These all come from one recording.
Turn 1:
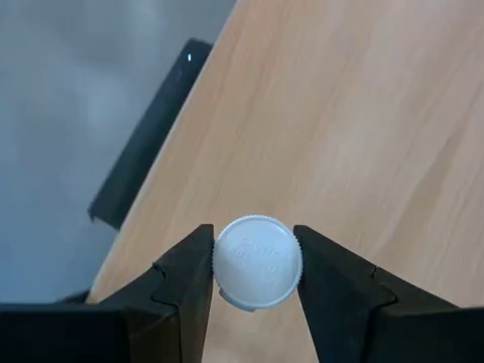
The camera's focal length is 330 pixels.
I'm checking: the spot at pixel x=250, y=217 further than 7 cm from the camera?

yes

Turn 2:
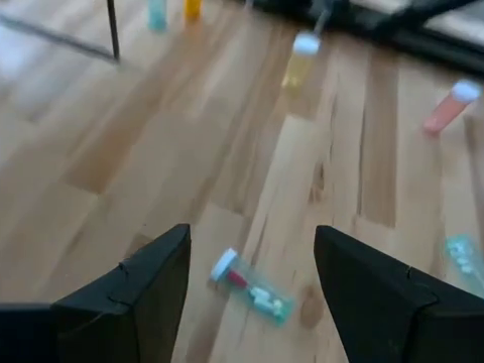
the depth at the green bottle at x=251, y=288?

about 25.3 cm

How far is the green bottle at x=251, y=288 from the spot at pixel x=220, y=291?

about 2.4 cm

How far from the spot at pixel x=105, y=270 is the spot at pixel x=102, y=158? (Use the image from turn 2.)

about 10.6 cm

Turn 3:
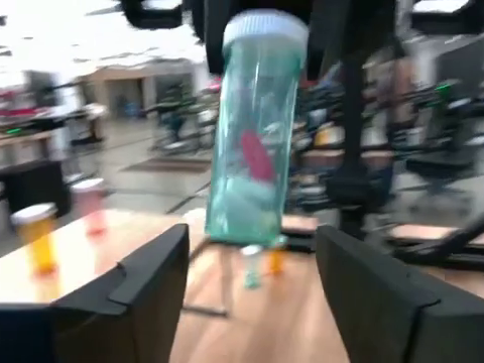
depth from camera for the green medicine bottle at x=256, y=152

about 10.4 cm

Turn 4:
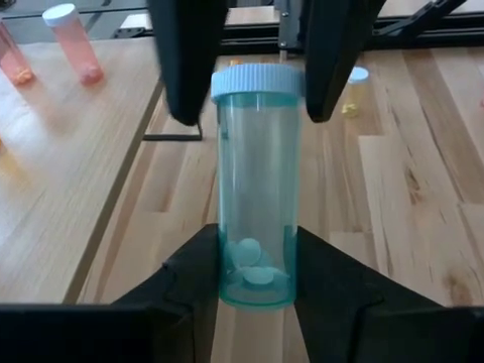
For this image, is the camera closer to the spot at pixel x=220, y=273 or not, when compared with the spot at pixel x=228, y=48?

yes

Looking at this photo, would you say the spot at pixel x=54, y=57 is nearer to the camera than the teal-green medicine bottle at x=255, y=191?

no

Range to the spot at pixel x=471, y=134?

about 40.8 cm

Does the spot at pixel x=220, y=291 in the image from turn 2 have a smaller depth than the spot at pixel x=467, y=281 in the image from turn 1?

no

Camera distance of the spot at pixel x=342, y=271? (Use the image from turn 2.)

about 8.7 cm

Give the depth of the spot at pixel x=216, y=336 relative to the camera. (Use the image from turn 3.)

about 41.7 cm

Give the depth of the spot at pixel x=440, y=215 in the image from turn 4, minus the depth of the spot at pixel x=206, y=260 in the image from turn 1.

26.2 cm

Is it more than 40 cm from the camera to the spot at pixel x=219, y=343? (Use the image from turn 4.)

no

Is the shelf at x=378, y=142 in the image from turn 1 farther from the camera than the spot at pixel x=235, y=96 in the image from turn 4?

yes

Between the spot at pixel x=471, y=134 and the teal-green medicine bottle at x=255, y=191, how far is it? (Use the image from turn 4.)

about 42.6 cm

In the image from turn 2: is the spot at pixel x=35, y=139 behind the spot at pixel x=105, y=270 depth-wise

yes

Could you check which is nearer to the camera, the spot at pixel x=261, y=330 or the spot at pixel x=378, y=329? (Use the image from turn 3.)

the spot at pixel x=378, y=329

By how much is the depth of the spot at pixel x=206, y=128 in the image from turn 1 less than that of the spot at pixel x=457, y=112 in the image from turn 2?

19.4 cm

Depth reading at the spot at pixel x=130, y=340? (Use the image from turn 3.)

about 5.5 cm

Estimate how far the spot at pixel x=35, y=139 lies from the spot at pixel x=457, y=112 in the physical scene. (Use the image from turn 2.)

about 44.1 cm

